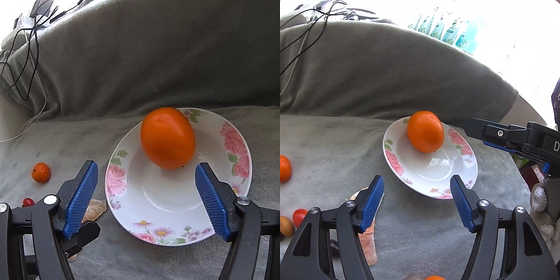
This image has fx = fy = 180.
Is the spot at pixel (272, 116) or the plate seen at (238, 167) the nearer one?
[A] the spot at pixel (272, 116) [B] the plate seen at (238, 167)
[B]
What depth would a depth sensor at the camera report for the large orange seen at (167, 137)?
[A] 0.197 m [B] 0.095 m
[A]
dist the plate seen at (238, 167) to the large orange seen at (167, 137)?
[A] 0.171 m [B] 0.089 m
[B]
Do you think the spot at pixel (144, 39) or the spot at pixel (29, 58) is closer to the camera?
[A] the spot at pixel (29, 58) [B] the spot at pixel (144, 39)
[B]
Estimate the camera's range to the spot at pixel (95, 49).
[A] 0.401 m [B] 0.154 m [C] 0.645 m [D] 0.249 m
[D]
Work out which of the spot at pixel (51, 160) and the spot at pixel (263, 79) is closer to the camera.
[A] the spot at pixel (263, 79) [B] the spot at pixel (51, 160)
[A]
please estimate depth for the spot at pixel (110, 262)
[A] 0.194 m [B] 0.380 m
[A]
